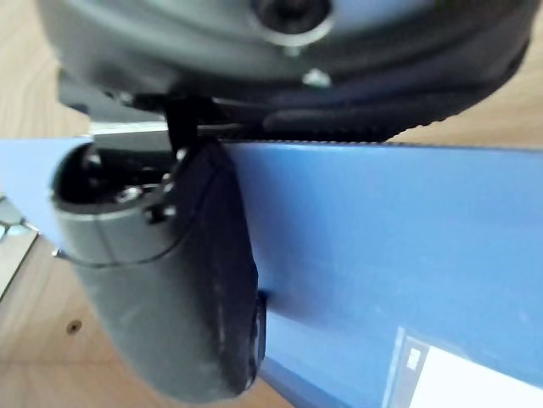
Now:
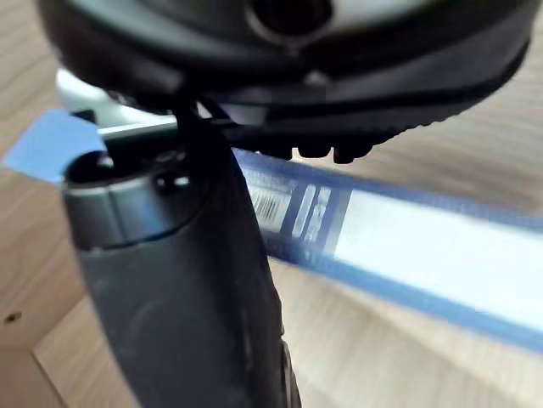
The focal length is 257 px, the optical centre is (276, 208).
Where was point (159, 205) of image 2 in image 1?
moved
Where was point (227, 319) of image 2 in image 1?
on the gripper
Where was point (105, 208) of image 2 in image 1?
moved
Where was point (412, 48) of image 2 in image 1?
on the gripper
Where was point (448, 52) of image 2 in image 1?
on the gripper
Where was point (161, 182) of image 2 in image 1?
on the gripper
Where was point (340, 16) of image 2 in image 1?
on the gripper
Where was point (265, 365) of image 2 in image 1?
on the gripper
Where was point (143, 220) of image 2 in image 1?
moved
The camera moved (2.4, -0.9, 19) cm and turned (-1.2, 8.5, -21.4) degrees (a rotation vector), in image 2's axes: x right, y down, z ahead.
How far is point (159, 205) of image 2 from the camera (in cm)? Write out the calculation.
Match in image 1: it moved, so can't triangulate
Estimated depth ≈ 4.5 cm
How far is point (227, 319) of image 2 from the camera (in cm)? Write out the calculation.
Match in image 1: it moves with the camera, so can't triangulate
Estimated depth ≈ 5.5 cm
